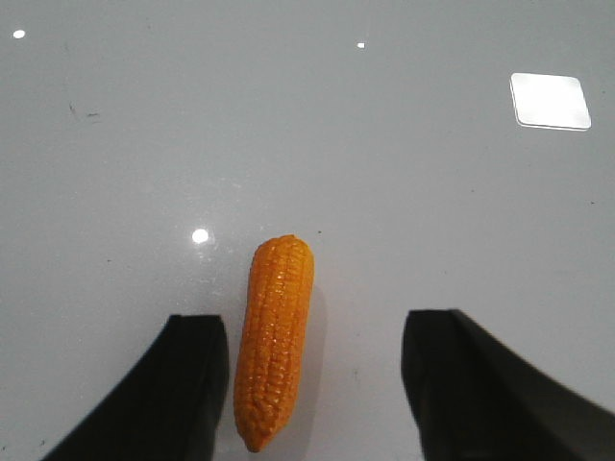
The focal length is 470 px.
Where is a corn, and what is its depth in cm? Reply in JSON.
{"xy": [267, 375], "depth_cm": 28.3}
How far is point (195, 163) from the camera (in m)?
0.415
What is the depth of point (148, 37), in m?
0.506
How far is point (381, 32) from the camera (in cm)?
51.9
